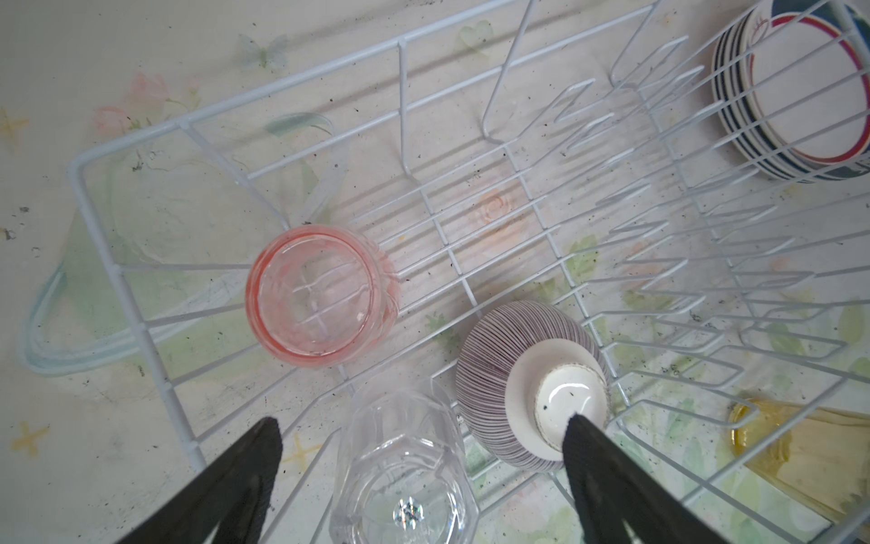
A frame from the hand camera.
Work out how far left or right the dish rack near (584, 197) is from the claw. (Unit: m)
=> right by 0.155 m
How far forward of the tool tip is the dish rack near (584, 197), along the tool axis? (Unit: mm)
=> 219 mm
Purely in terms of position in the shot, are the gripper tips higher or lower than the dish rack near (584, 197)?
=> lower
